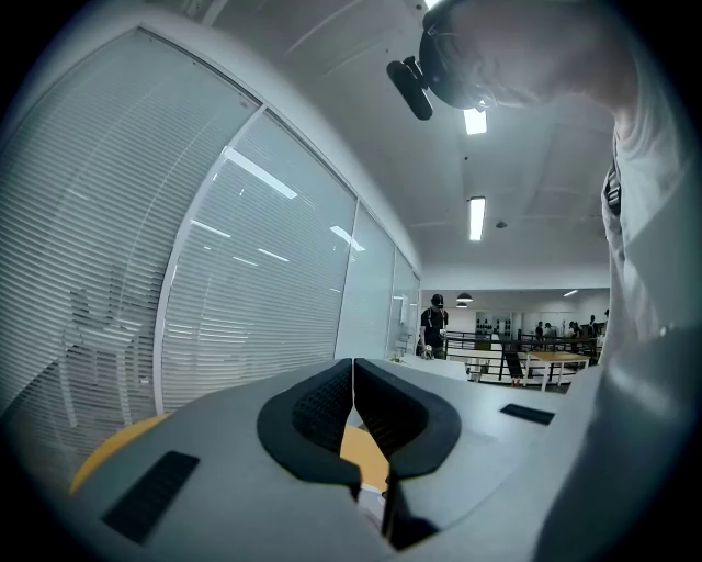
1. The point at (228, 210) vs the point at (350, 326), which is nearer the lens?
the point at (228, 210)
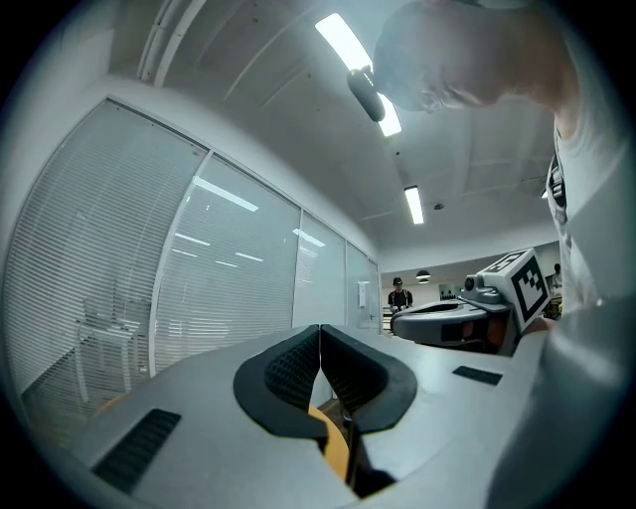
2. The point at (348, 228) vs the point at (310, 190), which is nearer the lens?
the point at (310, 190)
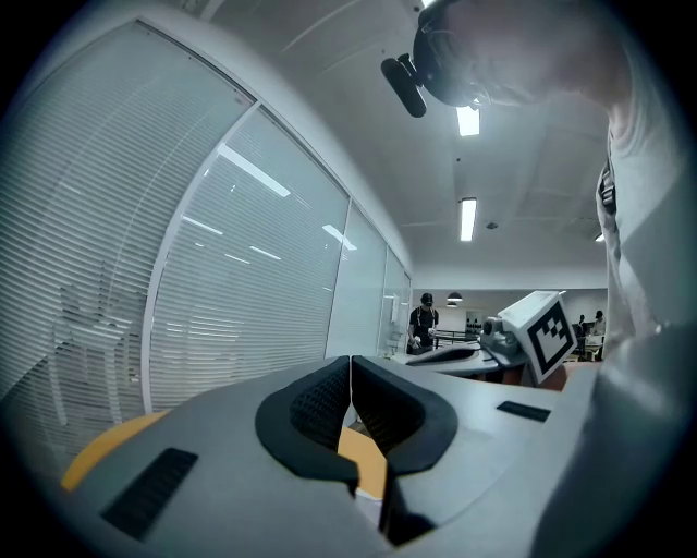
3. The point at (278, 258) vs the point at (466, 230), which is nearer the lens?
the point at (278, 258)
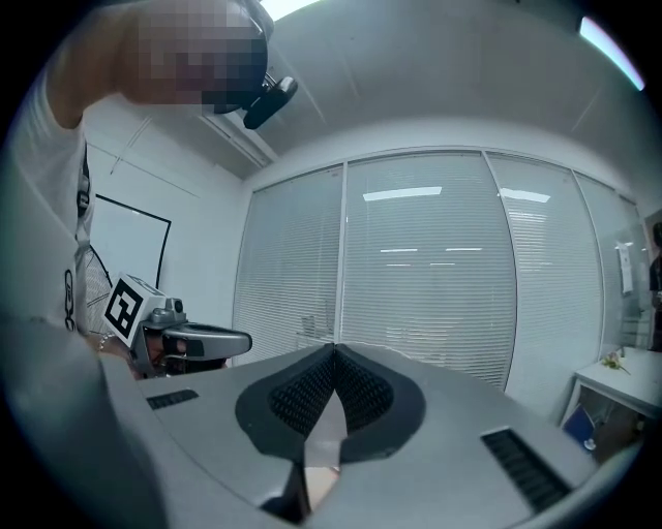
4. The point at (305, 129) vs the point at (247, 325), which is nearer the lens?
the point at (247, 325)
